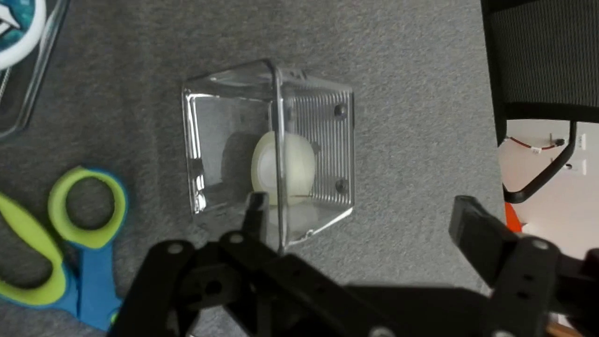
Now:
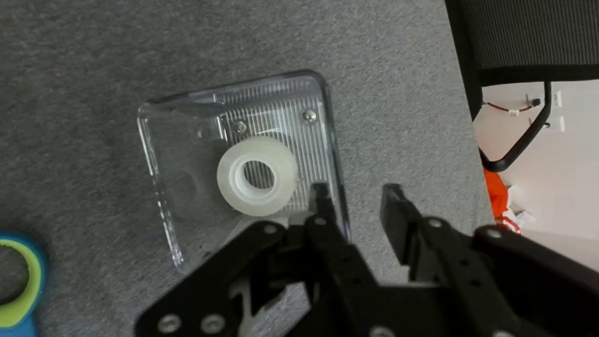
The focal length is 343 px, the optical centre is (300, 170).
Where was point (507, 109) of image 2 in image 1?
[529, 146]
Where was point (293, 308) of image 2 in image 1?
hidden
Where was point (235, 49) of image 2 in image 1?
[298, 45]
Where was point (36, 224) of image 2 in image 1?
[124, 167]
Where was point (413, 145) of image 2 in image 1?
[440, 157]
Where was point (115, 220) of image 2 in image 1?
[183, 176]
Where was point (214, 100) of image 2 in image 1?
[274, 86]
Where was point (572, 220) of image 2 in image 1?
hidden
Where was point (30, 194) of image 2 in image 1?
[123, 141]
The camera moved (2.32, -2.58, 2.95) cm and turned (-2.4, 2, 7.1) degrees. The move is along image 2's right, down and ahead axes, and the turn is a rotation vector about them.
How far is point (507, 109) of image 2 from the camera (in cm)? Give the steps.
Match in image 1: (529, 146)
Lens distortion: small
Without the rotation = (529, 146) rotated by (2.4, -2, -7.1) degrees = (508, 105)
Shift in y = 105 − 109 = -4 px, too small to triangulate
Depth ≈ 153.1 cm
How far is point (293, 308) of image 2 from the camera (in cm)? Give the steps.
Match in image 1: hidden, so can't triangulate
Depth ≈ 30.5 cm
